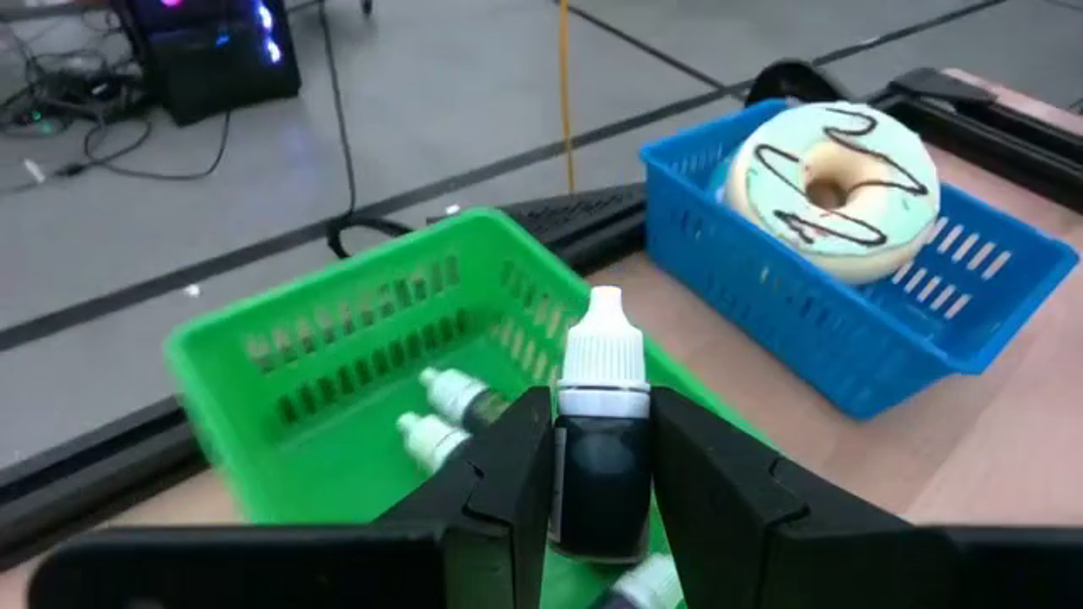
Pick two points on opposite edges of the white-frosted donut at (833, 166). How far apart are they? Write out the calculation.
Actual span ≈ 7.8 cm
Opposite edges: (756, 129), (926, 237)
Span in the image = √((926 - 756)² + (237 - 129)²) = 201 px
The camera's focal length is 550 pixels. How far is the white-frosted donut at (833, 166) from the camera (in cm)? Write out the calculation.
Depth = focal length · actual span / span in the image = 550 · 7.8 / 201 = 21.3 cm
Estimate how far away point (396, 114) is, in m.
1.958
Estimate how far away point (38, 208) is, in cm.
144.7
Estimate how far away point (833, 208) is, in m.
0.228
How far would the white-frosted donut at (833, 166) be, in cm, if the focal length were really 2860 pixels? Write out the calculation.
Depth = focal length · actual span / span in the image = 2860 · 7.8 / 201 = 111.0 cm
